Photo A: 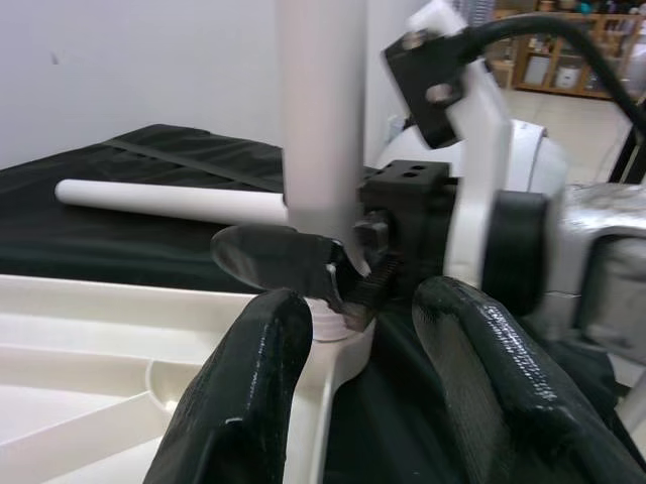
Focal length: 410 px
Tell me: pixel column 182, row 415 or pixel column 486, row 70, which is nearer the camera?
Pixel column 182, row 415
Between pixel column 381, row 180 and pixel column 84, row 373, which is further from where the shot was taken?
Pixel column 84, row 373
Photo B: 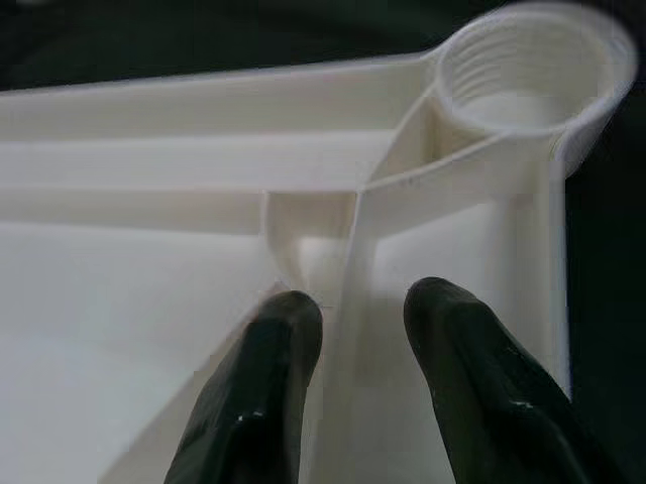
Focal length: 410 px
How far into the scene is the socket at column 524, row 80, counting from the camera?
Around 13.8 centimeters
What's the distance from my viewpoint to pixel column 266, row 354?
Around 6.8 centimeters
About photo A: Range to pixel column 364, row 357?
Around 21.3 centimeters
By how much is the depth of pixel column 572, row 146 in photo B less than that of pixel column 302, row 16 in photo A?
3.3 centimeters
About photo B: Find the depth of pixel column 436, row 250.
Around 13.8 centimeters
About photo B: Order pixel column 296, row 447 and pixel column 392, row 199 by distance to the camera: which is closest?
Pixel column 296, row 447
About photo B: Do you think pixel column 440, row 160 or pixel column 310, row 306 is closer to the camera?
Pixel column 310, row 306
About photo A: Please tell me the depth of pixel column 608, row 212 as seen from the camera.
Around 12.2 centimeters
